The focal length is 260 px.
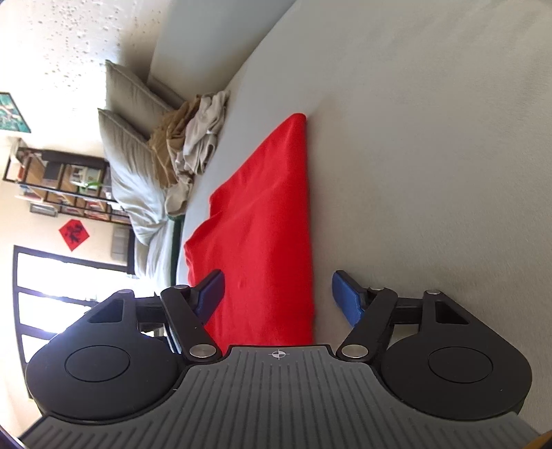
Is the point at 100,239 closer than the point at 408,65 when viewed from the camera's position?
No

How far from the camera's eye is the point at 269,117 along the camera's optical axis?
1.016 ft

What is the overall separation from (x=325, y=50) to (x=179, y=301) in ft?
0.887

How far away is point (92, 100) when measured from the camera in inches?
33.78

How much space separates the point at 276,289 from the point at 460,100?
16.9 cm

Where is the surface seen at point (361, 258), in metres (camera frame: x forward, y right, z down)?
(0.154, 0.048, 0.023)

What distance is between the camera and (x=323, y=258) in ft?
0.600

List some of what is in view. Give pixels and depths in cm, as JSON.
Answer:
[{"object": "sheet", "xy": [431, 155], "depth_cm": 12.4}, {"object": "red paper ornament", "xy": [73, 234], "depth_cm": 237.3}]

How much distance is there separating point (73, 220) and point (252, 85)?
3180mm

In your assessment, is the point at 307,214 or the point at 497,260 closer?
the point at 497,260

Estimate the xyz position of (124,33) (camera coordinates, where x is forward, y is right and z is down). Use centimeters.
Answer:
(55.1, -51.4, -60.7)

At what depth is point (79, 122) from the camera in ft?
3.321

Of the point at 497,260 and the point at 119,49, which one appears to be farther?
the point at 119,49

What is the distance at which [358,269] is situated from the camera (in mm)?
155

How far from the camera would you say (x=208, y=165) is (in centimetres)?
52.1

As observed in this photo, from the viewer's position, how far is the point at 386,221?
0.471ft

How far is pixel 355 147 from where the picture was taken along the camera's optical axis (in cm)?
17.7

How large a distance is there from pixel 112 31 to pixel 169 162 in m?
0.521
